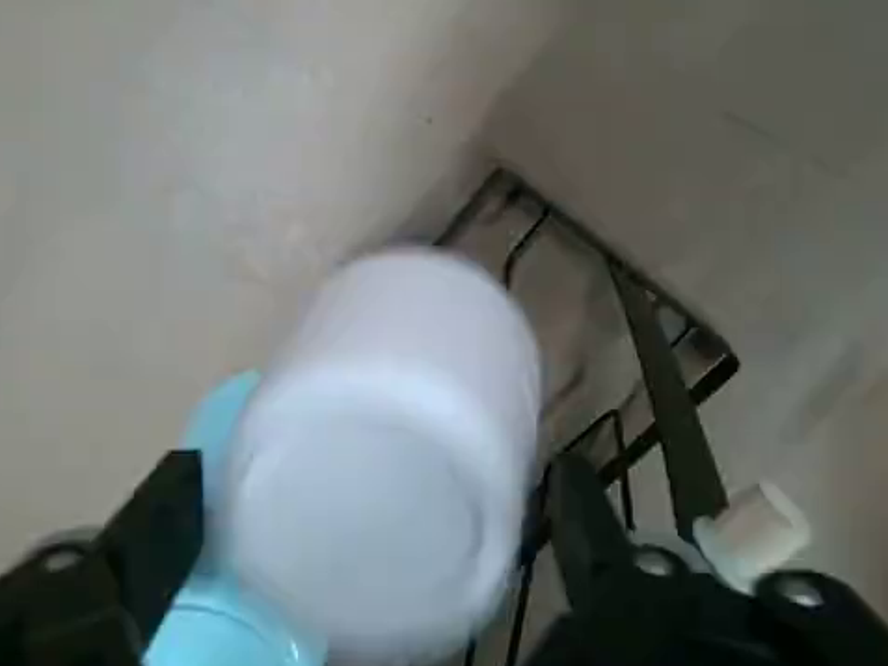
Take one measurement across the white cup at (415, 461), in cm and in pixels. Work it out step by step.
Physical size ≈ 6.2 cm
Edge pixels: (238, 430), (527, 482)
Size in pixels = sqrt((527 - 238)^2 + (482 - 430)^2) = 294 px
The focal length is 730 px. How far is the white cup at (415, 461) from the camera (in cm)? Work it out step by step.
Distance = focal length * physical size / size in pixels = 730 * 6.2 / 294 = 15.4 cm
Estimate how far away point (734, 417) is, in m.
0.326
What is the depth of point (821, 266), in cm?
30.2
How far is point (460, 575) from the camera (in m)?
0.153
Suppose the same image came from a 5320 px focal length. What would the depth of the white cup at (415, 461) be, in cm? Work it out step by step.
Distance = focal length * physical size / size in pixels = 5320 * 6.2 / 294 = 112.2 cm
